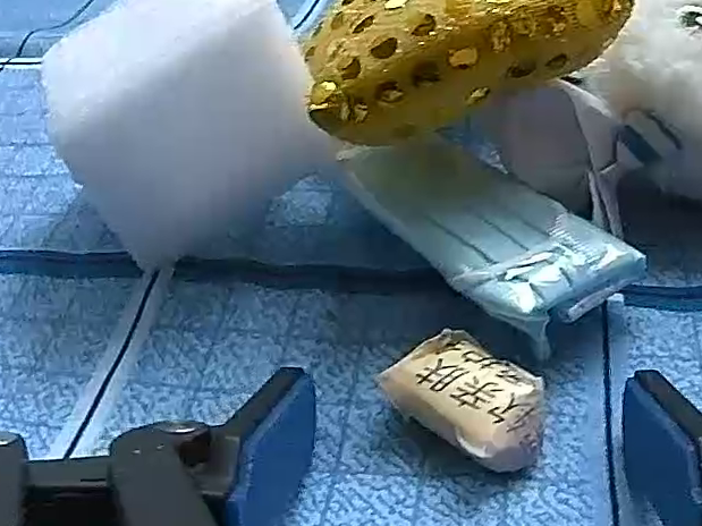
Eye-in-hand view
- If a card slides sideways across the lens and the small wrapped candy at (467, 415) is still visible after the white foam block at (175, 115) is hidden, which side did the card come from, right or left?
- left
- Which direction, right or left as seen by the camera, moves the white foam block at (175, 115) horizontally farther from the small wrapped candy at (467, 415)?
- left
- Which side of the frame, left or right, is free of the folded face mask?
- left
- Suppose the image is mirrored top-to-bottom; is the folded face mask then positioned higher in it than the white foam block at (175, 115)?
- yes
